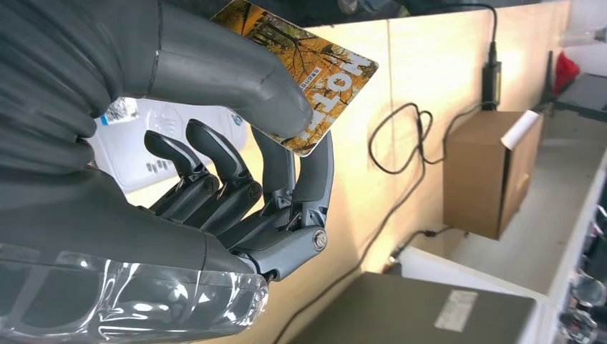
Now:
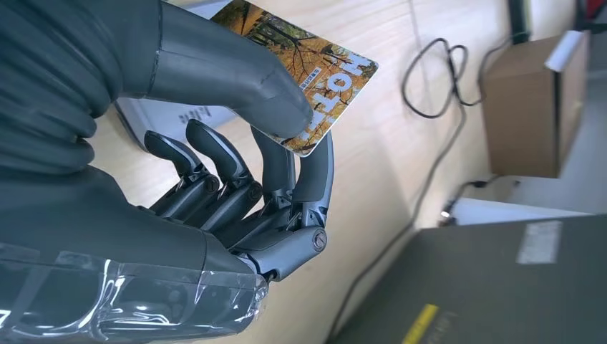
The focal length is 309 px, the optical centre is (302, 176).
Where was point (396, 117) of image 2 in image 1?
[359, 169]
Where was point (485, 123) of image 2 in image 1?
[444, 179]
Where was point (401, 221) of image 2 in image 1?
[349, 262]
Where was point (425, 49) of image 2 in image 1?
[396, 111]
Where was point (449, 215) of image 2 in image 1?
[395, 260]
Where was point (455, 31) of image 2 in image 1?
[428, 94]
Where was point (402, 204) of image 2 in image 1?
[352, 247]
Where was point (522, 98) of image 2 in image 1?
[477, 165]
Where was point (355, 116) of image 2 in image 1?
hidden
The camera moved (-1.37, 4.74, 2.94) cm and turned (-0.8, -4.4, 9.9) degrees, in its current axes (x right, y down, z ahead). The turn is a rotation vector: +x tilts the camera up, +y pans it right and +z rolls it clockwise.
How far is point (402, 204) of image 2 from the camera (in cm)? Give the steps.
Same point in image 1: (352, 247)
Lens distortion: small
Without the rotation = (352, 247) rotated by (0.8, 4.4, -9.9) degrees = (388, 232)
Shift in y = 232 - 204 = 28 px
Pixels from centre = 232 - 176 = 56 px
Depth = (focal length * move down - pixels from centre * move ahead) / shift = (309 * 4.74 - 56 * 2.94) / 28 = (1464.66 - 164.64) / 28 = 1300.02 / 28 = 46.4 cm
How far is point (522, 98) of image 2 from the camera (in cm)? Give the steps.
Same point in image 1: (477, 165)
Lens distortion: small
Without the rotation = (477, 165) rotated by (0.8, 4.4, -9.9) degrees = (505, 127)
Shift in y = 127 - 98 = 29 px
Pixels from centre = 127 - 176 = -49 px
Depth = (focal length * move down - pixels from centre * move ahead) / shift = (309 * 4.74 - (-49) * 2.94) / 29 = (1464.66 - (-144.06)) / 29 = 1608.72 / 29 = 55.5 cm
